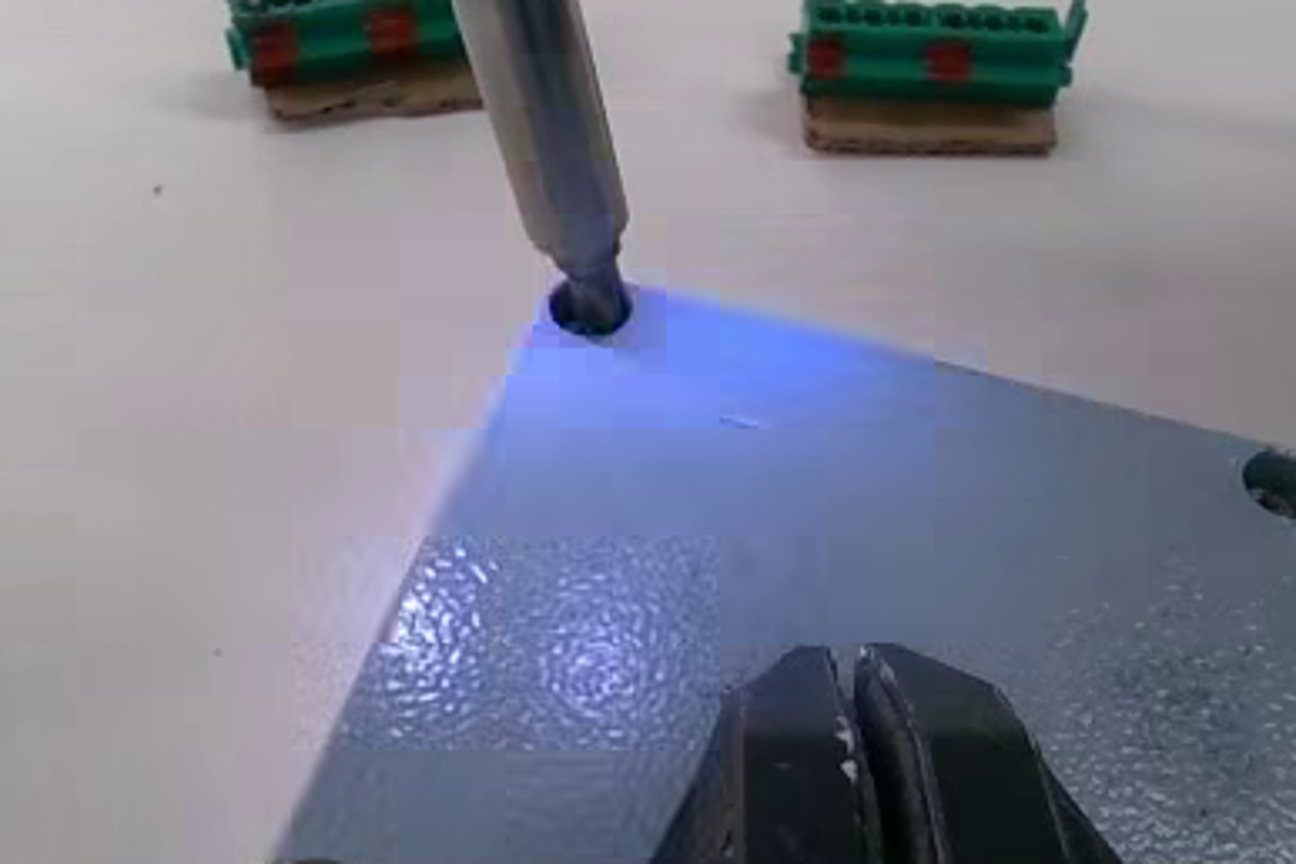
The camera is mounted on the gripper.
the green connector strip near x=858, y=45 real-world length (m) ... 0.04
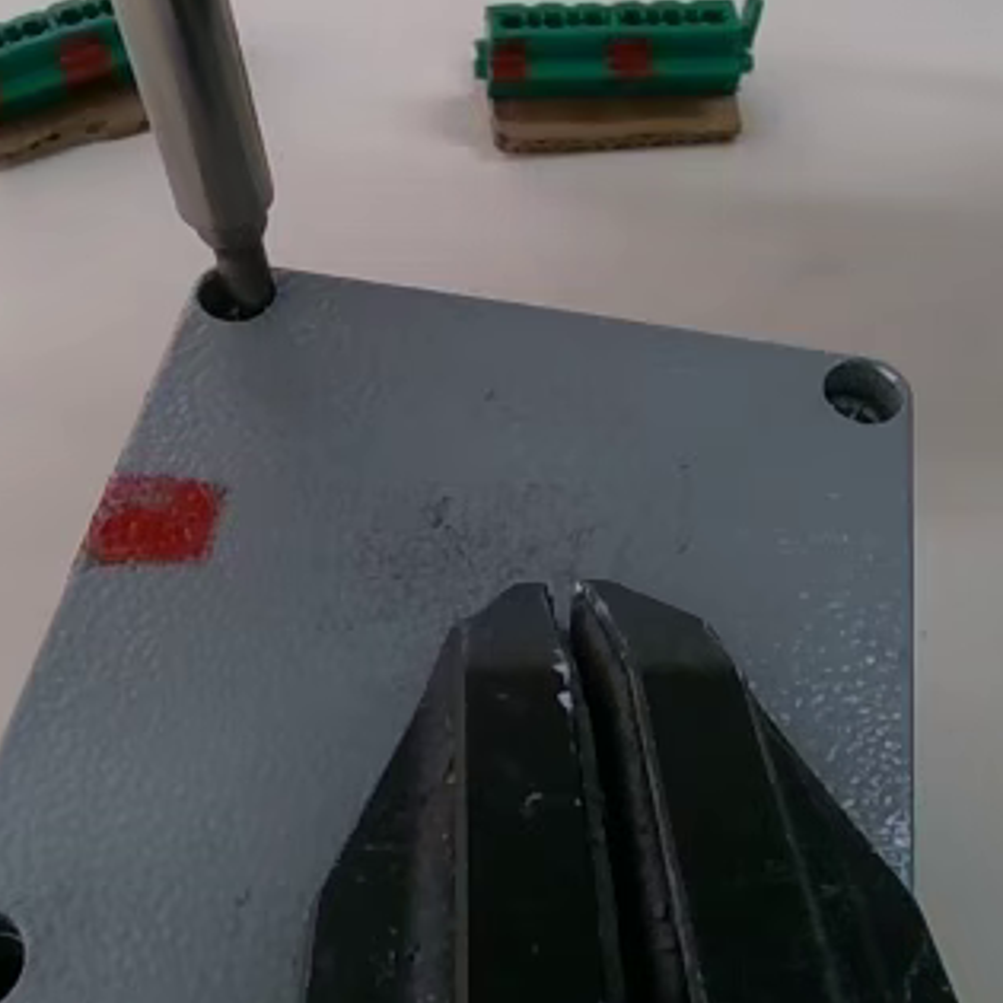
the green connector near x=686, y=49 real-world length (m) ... 0.04
